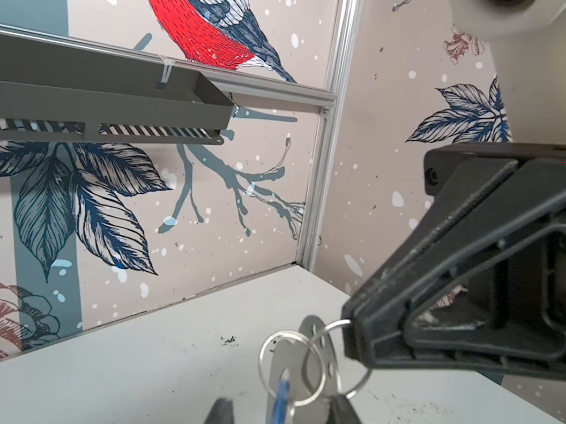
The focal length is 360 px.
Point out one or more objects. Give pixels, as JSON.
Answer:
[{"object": "thin wire ring", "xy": [330, 327]}, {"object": "keys", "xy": [302, 369]}]

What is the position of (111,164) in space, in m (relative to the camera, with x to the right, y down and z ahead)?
(-0.287, -0.075, 0.600)

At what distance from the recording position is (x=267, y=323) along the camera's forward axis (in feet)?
2.323

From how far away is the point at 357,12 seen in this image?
0.830 metres

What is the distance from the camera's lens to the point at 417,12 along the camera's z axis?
0.735 m

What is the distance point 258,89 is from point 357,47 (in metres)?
0.285

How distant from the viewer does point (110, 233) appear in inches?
24.77

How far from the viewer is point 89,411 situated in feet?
1.536

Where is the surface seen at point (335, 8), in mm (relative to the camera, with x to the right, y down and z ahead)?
(121, -445, 839)

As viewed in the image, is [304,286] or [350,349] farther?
[304,286]

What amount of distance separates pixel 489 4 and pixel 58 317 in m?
0.693

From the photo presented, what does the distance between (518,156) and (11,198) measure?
60.9 cm

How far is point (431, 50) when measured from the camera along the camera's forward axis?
2.373 ft

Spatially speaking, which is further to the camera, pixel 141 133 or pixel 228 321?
pixel 228 321

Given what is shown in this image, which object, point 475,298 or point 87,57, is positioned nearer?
point 475,298

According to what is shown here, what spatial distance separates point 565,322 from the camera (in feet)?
0.370

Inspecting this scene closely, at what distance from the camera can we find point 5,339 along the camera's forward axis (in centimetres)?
55.2

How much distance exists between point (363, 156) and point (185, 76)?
0.459 m
